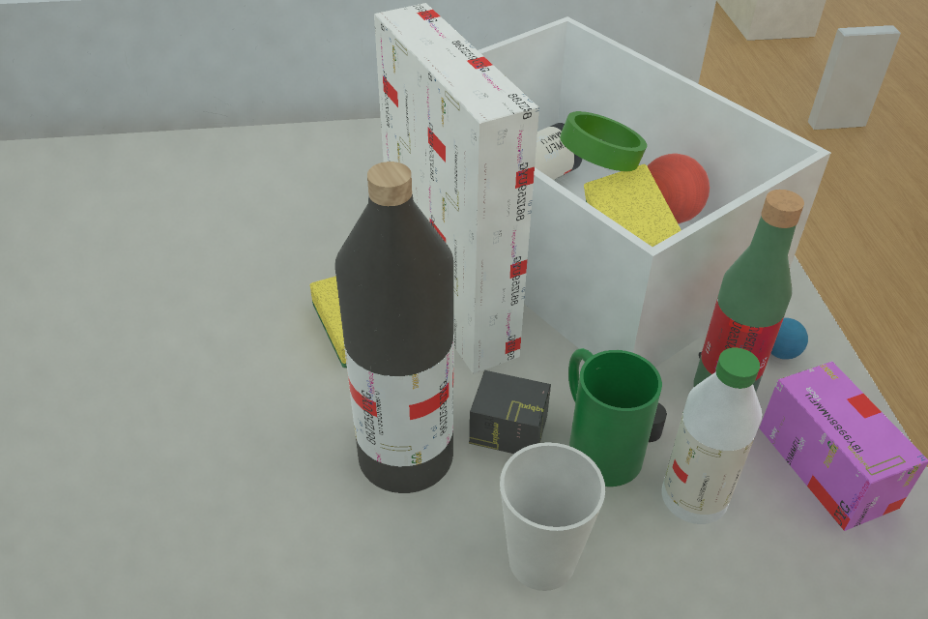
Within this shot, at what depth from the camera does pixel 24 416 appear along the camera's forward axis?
32.87 inches

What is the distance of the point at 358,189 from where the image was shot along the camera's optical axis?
1.105 m

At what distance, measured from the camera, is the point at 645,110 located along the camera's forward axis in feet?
3.399

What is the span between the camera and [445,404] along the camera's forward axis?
2.374 feet

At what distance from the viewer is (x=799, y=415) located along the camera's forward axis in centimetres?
76.8

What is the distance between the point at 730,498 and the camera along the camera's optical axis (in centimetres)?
74.6

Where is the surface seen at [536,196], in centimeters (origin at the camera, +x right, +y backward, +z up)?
(7.0, -85.1, 11.0)

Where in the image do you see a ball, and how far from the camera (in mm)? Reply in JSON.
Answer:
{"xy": [790, 339], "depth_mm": 870}

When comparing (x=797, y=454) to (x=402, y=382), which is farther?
(x=797, y=454)

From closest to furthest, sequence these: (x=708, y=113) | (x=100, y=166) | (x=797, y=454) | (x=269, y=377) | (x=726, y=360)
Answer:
1. (x=726, y=360)
2. (x=797, y=454)
3. (x=269, y=377)
4. (x=708, y=113)
5. (x=100, y=166)

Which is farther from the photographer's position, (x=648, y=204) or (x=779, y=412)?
(x=648, y=204)

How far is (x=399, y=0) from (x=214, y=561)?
756 mm

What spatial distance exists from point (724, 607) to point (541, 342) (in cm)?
32.1

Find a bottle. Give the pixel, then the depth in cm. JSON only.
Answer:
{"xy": [713, 440], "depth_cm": 68.0}

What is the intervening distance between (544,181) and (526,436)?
241 millimetres

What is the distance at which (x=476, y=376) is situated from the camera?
0.877 m

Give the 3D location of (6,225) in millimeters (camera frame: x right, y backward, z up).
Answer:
(-548, -1045, 100)

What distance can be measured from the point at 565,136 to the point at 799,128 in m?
2.122

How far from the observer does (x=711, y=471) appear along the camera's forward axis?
70.4cm
